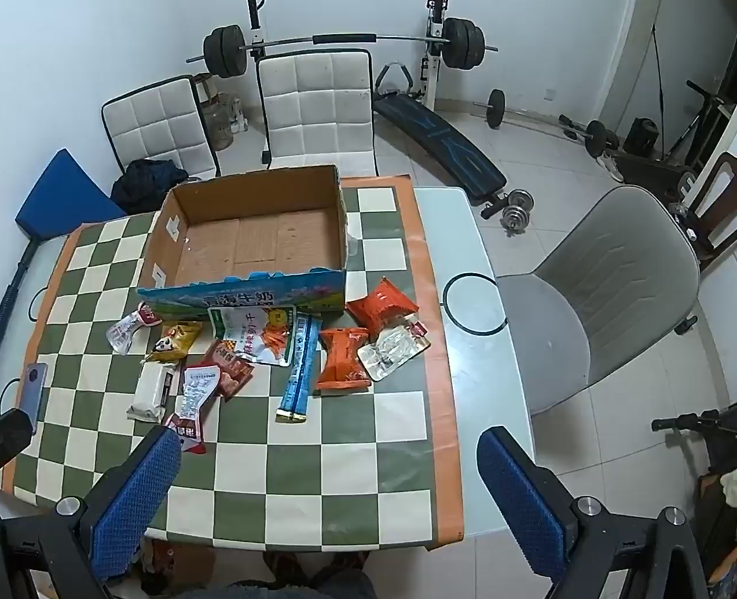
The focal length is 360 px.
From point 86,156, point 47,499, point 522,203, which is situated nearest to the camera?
point 47,499

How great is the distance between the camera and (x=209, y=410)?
49.0 cm

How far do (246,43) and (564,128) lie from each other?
2307mm

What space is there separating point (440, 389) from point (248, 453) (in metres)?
0.302

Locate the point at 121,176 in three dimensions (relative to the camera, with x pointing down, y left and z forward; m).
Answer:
(-0.499, 0.926, 1.081)

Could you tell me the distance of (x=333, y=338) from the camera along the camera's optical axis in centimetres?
53.5

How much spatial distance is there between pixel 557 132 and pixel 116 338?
118.43 inches

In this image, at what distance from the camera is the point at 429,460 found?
0.468 metres

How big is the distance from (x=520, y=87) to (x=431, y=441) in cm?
261.9

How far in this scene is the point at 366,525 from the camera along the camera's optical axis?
16.35 inches

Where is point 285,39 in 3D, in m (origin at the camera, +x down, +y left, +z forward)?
(-1.633, 0.450, 1.748)

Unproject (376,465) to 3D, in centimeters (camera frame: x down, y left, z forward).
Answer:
(23.0, -1.5, 46.2)

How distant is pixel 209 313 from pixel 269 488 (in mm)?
290

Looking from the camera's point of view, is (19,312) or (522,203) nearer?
(19,312)

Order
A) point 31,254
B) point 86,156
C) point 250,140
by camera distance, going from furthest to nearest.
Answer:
point 250,140 → point 86,156 → point 31,254

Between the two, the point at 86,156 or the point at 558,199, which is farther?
the point at 558,199

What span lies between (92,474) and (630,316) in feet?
3.890

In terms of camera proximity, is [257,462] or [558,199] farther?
[558,199]

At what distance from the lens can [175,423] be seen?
0.444 meters

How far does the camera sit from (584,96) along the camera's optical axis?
209.8 centimetres

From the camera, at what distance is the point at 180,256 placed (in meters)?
0.631

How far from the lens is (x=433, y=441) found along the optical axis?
0.483 m

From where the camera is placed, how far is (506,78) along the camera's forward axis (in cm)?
206.8
